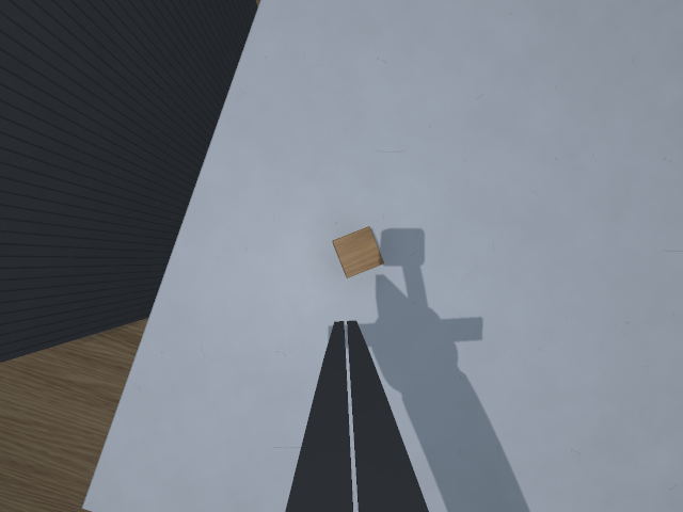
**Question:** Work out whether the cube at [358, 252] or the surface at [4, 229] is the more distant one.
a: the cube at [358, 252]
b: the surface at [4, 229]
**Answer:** b

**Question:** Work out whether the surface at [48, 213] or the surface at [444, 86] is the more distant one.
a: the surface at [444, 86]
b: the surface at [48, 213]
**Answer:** b

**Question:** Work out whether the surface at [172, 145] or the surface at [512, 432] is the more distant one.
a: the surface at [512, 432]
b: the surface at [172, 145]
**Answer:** b

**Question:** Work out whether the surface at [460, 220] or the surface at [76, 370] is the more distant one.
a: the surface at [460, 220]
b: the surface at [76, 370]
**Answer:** b

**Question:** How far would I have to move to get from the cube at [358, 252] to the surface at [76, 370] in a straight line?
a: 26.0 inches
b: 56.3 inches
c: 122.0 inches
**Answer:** b

